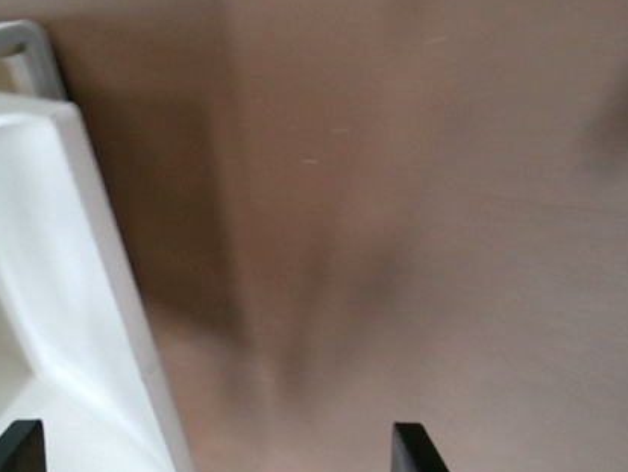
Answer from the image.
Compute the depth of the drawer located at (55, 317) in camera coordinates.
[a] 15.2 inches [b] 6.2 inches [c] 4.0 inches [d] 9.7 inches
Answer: a
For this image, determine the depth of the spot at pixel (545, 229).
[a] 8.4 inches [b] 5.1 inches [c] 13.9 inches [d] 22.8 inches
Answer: a
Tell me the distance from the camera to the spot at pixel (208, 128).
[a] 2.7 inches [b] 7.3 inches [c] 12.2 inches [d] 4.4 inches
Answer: c
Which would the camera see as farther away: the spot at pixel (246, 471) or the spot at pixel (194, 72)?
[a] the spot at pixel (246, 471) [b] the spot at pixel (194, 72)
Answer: a
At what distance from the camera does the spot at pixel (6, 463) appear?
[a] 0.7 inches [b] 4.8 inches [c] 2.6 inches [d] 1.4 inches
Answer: b
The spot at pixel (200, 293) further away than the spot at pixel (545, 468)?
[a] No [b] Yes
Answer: b
